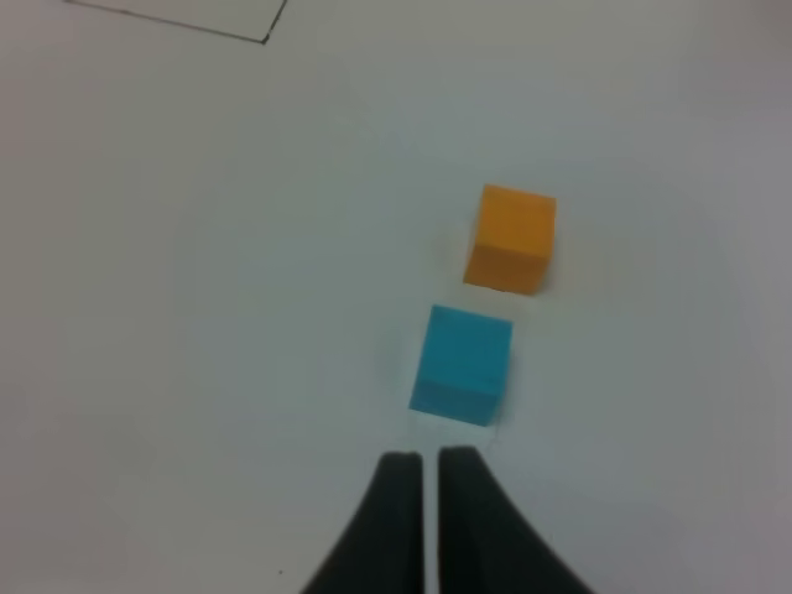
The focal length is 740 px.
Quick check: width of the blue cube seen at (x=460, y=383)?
About 1.6 inches

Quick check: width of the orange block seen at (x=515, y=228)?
About 1.6 inches

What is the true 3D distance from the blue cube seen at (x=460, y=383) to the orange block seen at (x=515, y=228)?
About 3.7 inches

